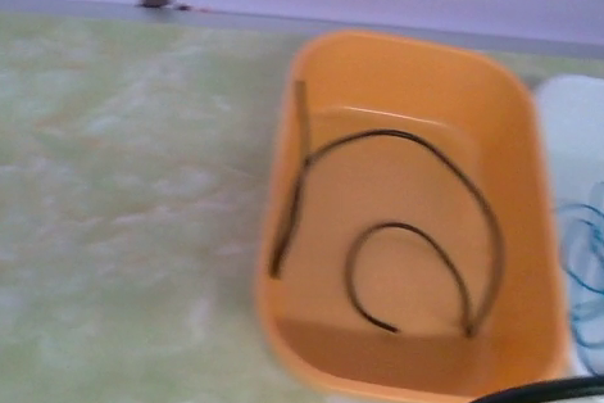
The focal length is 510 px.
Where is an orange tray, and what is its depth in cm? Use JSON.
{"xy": [357, 81], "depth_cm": 36.6}
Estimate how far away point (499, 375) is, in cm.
28.8
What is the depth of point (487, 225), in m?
0.350
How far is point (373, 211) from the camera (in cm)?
35.2
